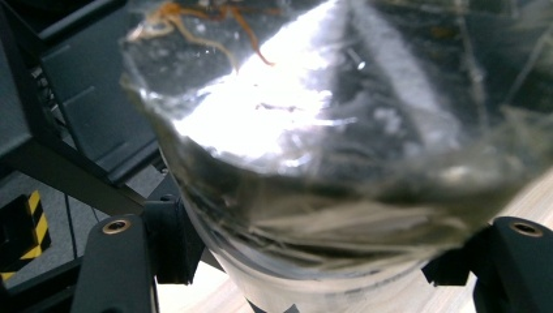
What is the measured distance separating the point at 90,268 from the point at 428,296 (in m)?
0.44

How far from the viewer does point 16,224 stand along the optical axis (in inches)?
45.91

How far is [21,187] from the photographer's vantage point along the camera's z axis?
1.28 metres

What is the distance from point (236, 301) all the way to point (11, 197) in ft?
4.60

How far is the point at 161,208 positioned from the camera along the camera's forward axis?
0.244 ft

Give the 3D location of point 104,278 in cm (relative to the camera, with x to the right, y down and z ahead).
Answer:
(-3.2, 2.3, 5.3)

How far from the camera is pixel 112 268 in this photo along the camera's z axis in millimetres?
55

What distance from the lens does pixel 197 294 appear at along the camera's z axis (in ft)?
1.44

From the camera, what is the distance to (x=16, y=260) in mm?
1085

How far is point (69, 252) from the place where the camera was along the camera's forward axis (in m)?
1.07

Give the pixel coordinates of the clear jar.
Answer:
(313,162)

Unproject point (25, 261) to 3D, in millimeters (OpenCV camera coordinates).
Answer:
(-961, 400, 1075)

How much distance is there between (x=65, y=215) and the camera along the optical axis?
116.1 centimetres
